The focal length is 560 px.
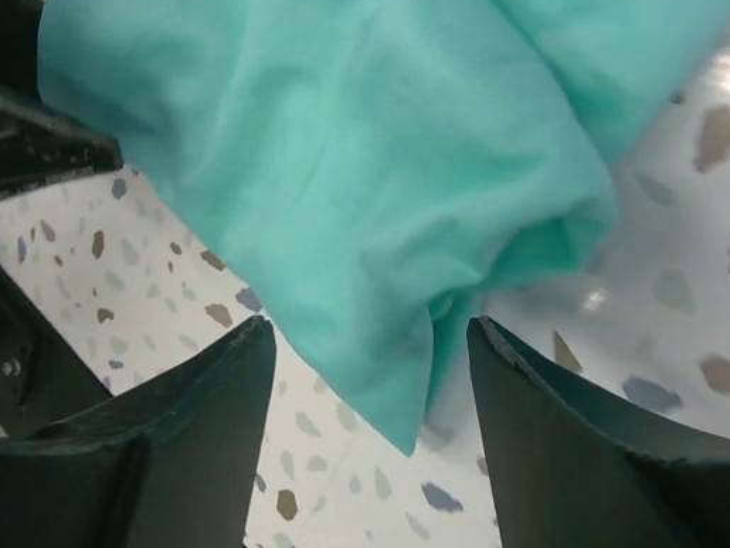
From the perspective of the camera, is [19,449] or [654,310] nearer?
[19,449]

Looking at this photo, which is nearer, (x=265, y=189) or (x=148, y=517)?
(x=148, y=517)

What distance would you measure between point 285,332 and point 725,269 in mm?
159

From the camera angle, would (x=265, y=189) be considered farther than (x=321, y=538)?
No

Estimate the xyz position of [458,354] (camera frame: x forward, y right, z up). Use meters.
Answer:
(0.228, 0.038, -0.033)

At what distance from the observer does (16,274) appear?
1.419 ft

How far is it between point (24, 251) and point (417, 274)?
0.360 m

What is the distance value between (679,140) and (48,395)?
0.441 m

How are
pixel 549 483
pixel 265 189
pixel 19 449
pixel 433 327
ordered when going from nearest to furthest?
1. pixel 19 449
2. pixel 549 483
3. pixel 433 327
4. pixel 265 189

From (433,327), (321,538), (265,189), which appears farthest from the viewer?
(321,538)

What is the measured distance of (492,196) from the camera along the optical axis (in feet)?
0.540

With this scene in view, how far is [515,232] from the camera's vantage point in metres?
0.168

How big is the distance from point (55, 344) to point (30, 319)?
3.5cm

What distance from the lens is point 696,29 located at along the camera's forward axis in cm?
14.4

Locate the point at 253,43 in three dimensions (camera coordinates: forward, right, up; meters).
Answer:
(0.219, -0.044, 0.091)

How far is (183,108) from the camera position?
0.248 m

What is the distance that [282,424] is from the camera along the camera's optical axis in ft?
0.964

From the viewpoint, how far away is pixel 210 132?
0.241 metres

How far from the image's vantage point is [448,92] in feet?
0.552

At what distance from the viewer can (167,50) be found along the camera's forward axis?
9.52 inches

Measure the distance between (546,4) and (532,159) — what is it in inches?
2.05

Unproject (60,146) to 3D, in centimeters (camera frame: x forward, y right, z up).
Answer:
(20.7, -11.4, 4.8)
